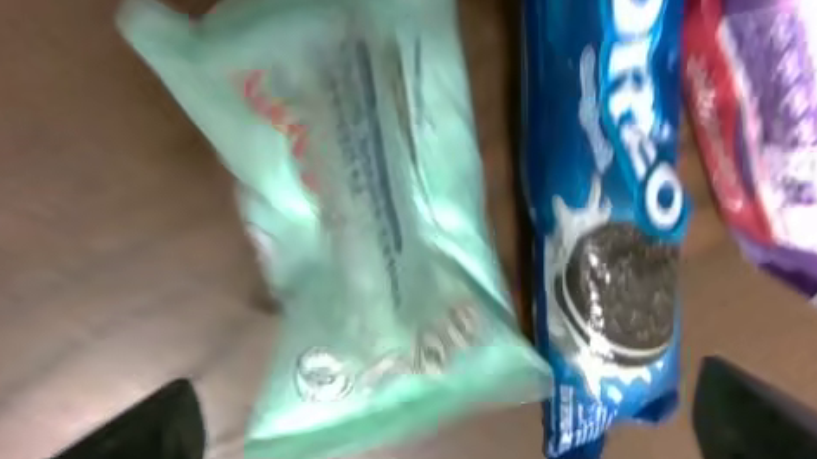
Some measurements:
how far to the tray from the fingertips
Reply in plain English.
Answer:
I can't see the tray here.
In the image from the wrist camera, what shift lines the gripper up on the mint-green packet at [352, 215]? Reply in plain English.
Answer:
To center the mint-green packet at [352, 215] on the tool axis, the gripper moves 0.7 inches left and 0.6 inches up.
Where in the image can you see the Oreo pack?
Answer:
[611, 163]
